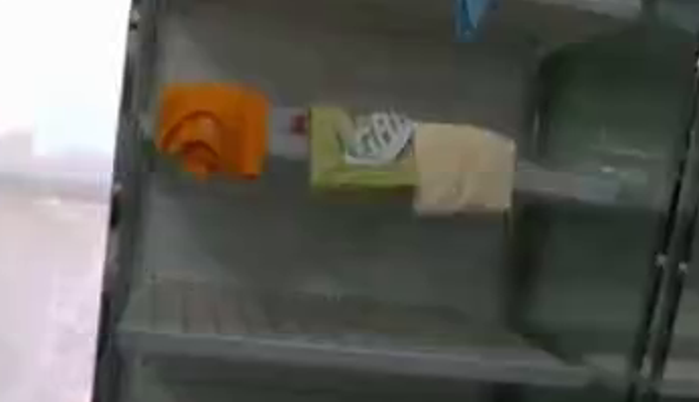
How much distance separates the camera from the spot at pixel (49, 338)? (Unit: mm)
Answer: 1619 mm.
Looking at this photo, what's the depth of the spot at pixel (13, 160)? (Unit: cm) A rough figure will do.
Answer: 158 cm from the camera.
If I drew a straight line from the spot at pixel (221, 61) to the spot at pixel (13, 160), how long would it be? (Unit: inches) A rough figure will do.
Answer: My estimate is 23 in.
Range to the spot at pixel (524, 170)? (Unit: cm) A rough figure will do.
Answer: Around 130 cm.
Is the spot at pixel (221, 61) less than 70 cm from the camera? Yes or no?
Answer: no
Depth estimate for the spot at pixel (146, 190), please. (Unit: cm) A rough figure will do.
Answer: Maybe 146 cm.
